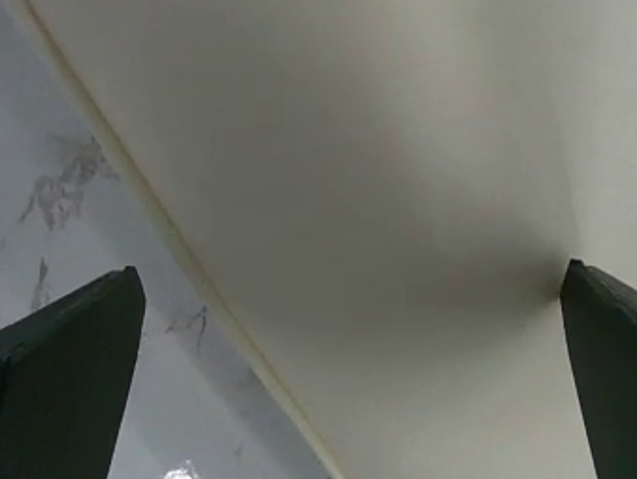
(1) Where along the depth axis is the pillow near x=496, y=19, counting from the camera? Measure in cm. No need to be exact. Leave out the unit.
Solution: 15
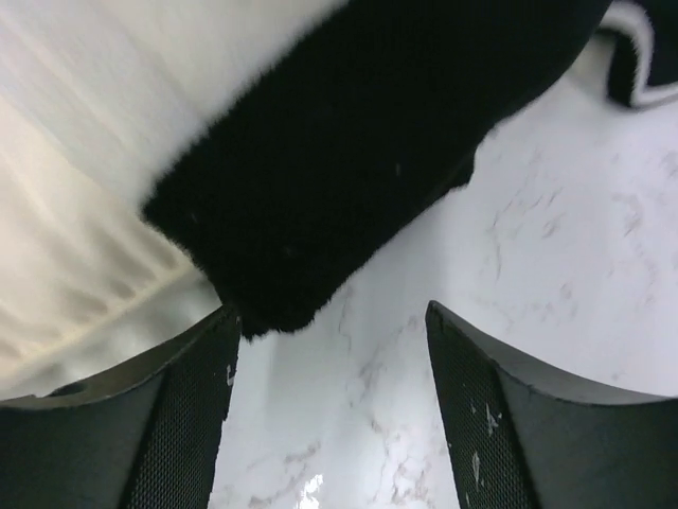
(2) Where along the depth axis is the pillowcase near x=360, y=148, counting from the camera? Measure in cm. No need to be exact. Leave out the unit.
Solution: 10
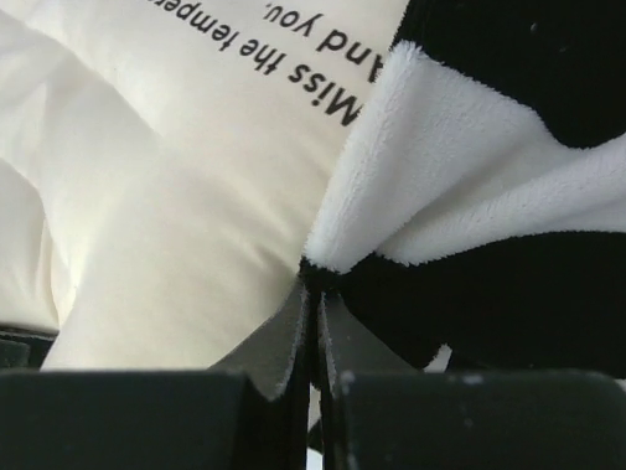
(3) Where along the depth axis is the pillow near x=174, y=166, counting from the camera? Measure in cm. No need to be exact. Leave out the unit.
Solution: 17
